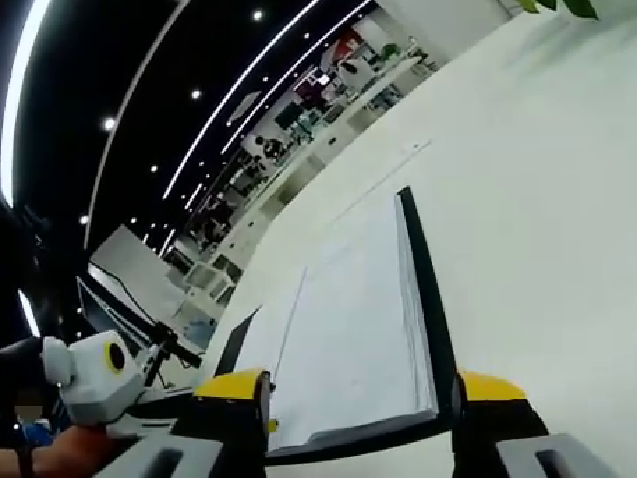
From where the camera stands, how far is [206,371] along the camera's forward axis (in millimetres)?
599

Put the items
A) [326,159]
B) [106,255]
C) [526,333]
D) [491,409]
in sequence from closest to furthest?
[491,409]
[526,333]
[326,159]
[106,255]

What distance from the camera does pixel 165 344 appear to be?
657 mm

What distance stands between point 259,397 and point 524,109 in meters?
0.386

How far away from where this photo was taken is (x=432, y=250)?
0.830 feet

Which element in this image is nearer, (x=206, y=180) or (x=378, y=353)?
(x=378, y=353)

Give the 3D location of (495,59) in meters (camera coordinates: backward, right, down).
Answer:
(-0.481, 0.379, -0.413)

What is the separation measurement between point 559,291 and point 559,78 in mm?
315

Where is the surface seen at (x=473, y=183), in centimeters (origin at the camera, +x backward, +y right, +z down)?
(-26.6, 15.5, -5.8)

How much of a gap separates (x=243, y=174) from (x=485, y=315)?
5.695 metres

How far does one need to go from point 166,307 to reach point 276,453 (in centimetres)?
452.0

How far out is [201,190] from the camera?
5.567m

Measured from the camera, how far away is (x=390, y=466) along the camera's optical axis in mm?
134

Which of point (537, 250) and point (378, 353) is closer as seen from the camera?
point (537, 250)

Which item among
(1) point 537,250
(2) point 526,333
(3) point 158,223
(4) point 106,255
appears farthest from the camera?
(3) point 158,223

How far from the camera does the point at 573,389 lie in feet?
0.272

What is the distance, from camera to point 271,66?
5.516 metres

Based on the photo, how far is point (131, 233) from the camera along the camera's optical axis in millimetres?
4513

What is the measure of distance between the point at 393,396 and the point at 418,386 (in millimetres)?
19

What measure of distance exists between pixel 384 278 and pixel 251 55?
551.7 centimetres

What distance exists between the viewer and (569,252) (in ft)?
0.427

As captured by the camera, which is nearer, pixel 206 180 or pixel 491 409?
pixel 491 409

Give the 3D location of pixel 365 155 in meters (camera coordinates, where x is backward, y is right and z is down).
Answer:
(-0.734, 0.119, -0.217)
